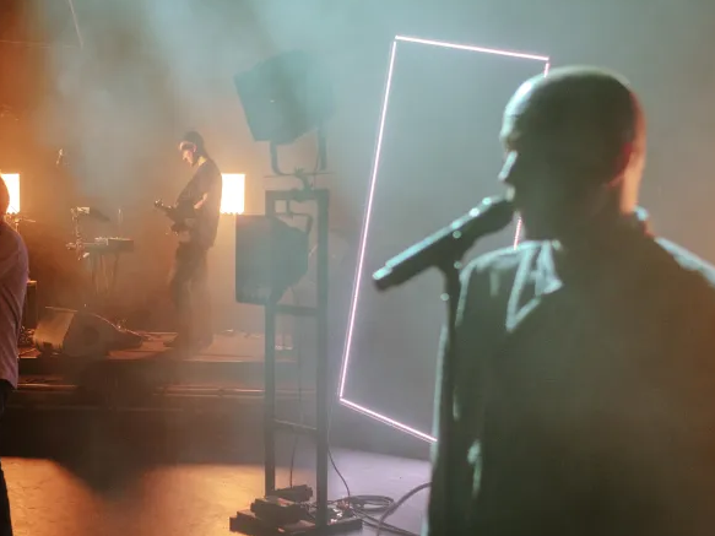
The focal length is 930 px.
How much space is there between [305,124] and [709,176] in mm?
1839

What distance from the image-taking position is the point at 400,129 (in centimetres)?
618

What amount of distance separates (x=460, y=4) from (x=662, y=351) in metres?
4.72

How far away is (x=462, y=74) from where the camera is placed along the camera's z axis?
5705mm

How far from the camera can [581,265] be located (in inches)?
46.9

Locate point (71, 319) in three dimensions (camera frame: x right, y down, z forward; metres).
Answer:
(-2.25, 0.40, 7.19)

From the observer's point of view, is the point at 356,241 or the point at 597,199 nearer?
the point at 597,199

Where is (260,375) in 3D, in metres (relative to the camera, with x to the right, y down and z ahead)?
(-0.75, 0.83, 7.14)

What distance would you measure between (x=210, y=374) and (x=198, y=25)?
14.5 feet

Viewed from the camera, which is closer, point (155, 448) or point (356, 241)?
point (155, 448)

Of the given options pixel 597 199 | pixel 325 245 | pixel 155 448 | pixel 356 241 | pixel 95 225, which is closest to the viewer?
pixel 597 199

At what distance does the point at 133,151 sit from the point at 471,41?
18.9 ft

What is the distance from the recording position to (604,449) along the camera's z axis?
3.72 feet

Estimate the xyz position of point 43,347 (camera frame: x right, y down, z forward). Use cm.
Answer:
(-258, 65, 748)

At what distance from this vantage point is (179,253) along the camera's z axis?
294 inches

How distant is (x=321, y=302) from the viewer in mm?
4258

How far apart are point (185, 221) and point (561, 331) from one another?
6.56 m

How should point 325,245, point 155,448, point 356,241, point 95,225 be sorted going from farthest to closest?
point 95,225
point 356,241
point 155,448
point 325,245

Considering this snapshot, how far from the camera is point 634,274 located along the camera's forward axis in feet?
3.83

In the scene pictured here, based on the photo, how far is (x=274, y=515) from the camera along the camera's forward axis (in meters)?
4.35

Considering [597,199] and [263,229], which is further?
[263,229]

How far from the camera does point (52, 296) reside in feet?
33.9

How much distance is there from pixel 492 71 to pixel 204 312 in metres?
3.51
